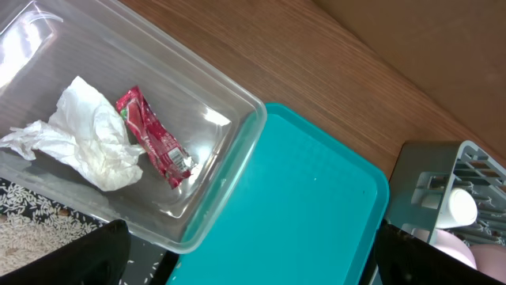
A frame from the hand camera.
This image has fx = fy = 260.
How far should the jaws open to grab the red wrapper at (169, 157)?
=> 0.033 meters
